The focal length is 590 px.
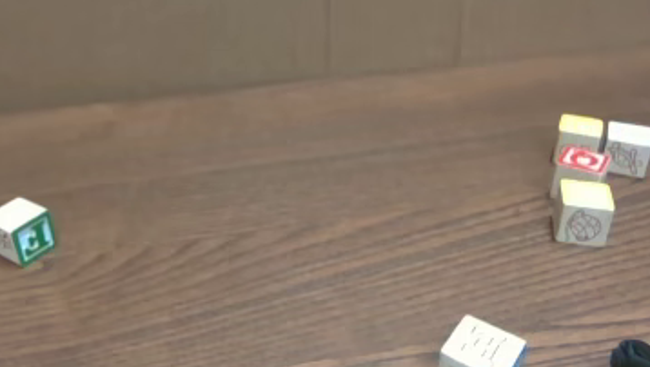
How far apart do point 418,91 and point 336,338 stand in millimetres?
333

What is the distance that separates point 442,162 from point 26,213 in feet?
1.007

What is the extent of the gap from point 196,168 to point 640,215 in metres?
0.325

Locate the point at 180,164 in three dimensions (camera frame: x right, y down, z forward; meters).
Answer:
(-0.119, -0.016, 0.477)

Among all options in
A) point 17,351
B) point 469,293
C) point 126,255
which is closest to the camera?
point 17,351

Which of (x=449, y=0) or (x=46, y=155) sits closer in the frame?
(x=46, y=155)

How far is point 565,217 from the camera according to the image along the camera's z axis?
1.244 ft

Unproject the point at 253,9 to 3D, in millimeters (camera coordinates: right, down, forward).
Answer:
(-72, -172, 575)

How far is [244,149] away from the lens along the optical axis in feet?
1.631

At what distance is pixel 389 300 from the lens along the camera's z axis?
1.134 ft

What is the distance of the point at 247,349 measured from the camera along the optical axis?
31.4 cm

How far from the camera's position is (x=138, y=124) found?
1.769 feet

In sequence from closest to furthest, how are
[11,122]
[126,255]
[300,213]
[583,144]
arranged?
[126,255], [300,213], [583,144], [11,122]

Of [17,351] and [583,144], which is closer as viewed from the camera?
[17,351]

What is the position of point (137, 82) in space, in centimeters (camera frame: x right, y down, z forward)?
(-19.1, -10.2, 58.4)

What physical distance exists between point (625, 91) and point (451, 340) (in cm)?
41.8

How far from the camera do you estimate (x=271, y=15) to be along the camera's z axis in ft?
1.906

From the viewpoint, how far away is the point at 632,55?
668 mm

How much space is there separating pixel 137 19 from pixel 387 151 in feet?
0.900

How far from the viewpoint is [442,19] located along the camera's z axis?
2.049ft

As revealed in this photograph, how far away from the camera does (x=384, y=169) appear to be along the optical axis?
1.531ft
